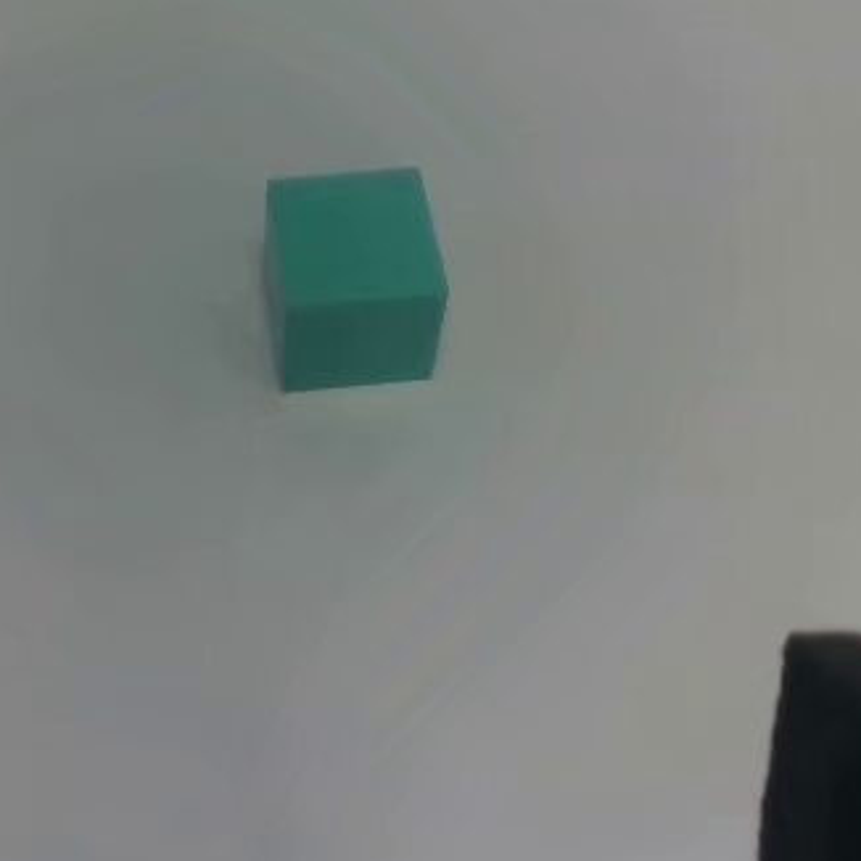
[request] Give the depth of the teal-green cube at (x=355, y=278) relative to the camera. Use a full sentence.
[reply] The teal-green cube at (x=355, y=278) lies at roughly 15.5 inches from the camera.
[request] In this image, is the teal-green cube at (x=355, y=278) narrower than 1 inch? (yes/no)
[reply] No
